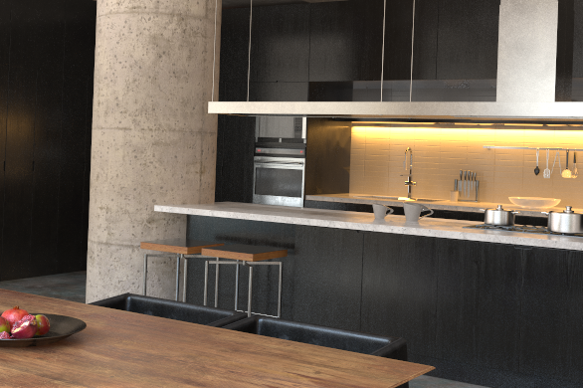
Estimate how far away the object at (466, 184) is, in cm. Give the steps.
Opposite edges: (465, 170), (465, 200)
Physical size ≈ 32.0 cm
Size in pixels = 200 - 170 = 30 px
Focal length ≈ 880 px
Depth = focal length · physical size / size in pixels = 880 · 32.0 / 30 = 938.7 cm
